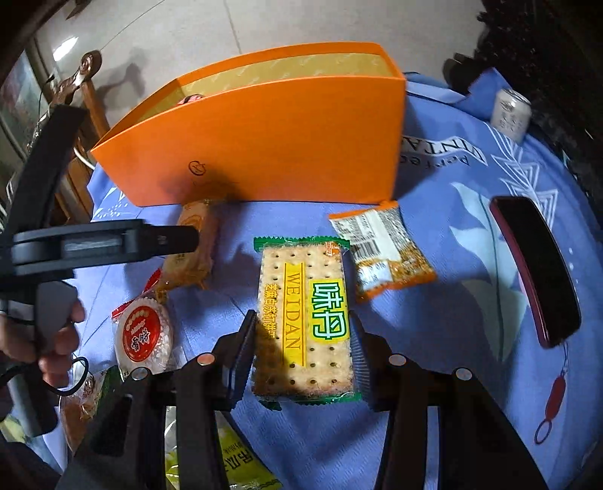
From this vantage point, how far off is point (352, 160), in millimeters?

159 mm

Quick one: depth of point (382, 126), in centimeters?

12.8 cm

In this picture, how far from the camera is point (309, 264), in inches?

5.3 in

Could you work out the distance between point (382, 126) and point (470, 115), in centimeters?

25.1 cm

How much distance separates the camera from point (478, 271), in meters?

0.141 m

